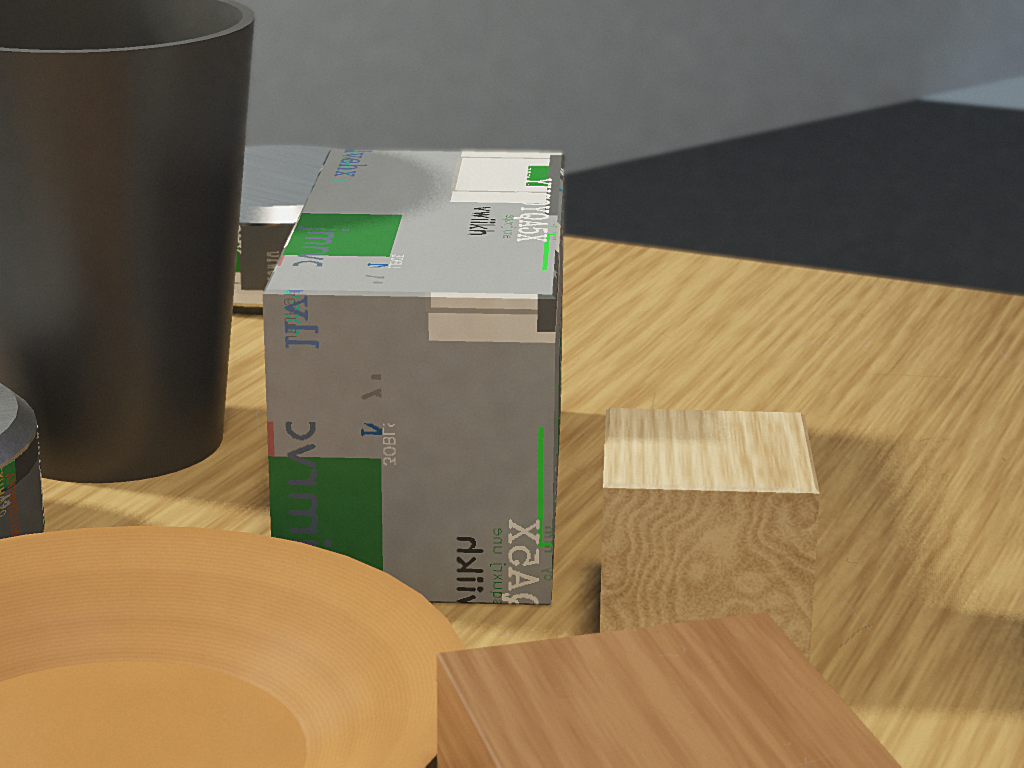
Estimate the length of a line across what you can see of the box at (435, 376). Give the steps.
Actual size ≈ 6.4 cm
Opposite edges: (265, 374), (560, 379)
Apparent size = √((560 - 265)² + (379 - 374)²) = 295 px
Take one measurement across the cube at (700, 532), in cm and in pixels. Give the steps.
Actual size ≈ 4.4 cm
Opposite edges: (602, 529), (816, 537)
Apparent size = √((816 - 602)² + (537 - 529)²) = 214 px
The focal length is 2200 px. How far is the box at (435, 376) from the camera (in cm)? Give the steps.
Depth = focal length × actual size / apparent size = 2200 × 6.4 / 295 = 47.7 cm
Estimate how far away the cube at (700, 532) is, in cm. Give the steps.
Depth = focal length × actual size / apparent size = 2200 × 4.4 / 214 = 45.2 cm
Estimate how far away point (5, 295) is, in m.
0.543
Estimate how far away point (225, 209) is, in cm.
55.2
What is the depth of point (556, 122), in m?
4.384
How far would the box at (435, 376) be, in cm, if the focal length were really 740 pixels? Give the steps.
Depth = focal length × actual size / apparent size = 740 × 6.4 / 295 = 16.1 cm
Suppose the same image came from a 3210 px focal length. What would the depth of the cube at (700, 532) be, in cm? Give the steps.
Depth = focal length × actual size / apparent size = 3210 × 4.4 / 214 = 66.0 cm
